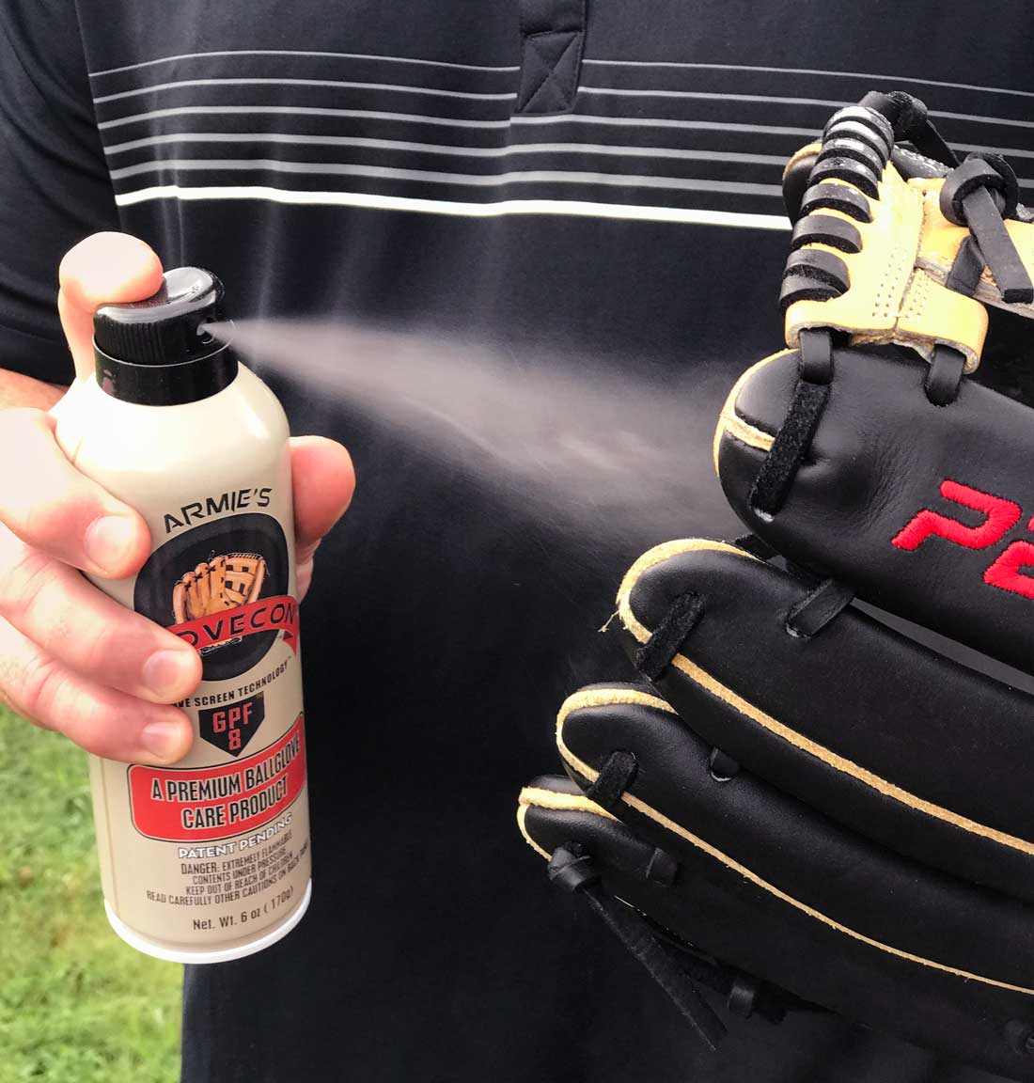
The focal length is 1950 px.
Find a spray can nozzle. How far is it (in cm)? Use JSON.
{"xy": [164, 342], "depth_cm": 47.9}
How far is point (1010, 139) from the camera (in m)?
0.521
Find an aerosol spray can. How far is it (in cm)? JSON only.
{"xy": [222, 604], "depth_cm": 50.3}
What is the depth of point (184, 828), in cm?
52.6
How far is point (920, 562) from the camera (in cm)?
44.4
